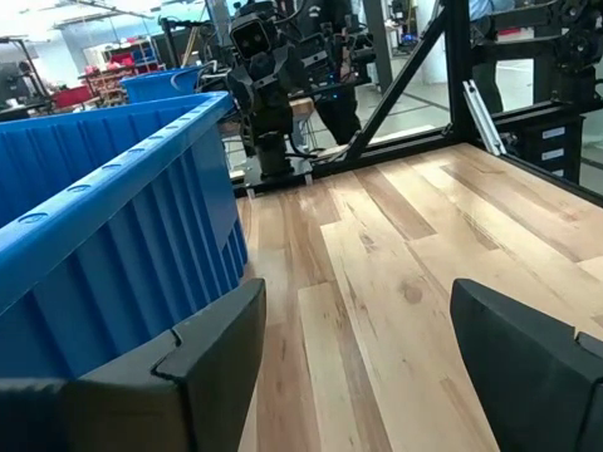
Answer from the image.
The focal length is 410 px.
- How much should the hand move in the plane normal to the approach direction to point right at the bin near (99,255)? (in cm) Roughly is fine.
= 12 left, then 2 down
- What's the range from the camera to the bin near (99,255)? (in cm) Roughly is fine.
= 19
